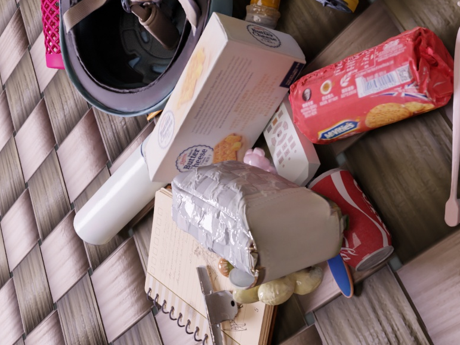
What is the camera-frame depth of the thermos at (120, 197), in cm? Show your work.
Edges: (149, 139), (74, 219)
Real size across the line of sight ~ 15.7 cm
Size in the image = sqrt((149 - 74)**2 + (219 - 139)**2) = 110 px
Focal length ~ 550 px
Depth = focal length * real size / size in the image = 550 * 15.7 / 110 = 78.5 cm
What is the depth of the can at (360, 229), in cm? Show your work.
Edges: (324, 172), (377, 265)
Real size across the line of sight ~ 10.8 cm
Size in the image = sqrt((377 - 324)**2 + (265 - 172)**2) = 107 px
Depth = focal length * real size / size in the image = 550 * 10.8 / 107 = 55.5 cm
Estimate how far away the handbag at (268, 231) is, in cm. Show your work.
Edges: (172, 216), (344, 218)
Real size across the line of sight ~ 17.2 cm
Size in the image = sqrt((344 - 172)**2 + (218 - 216)**2) = 172 px
Depth = focal length * real size / size in the image = 550 * 17.2 / 172 = 55.0 cm
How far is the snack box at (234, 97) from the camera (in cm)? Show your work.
Edges: (251, 22), (166, 182)
Real size across the line of sight ~ 20.8 cm
Size in the image = sqrt((251 - 166)**2 + (182 - 22)**2) = 181 px
Depth = focal length * real size / size in the image = 550 * 20.8 / 181 = 63.2 cm
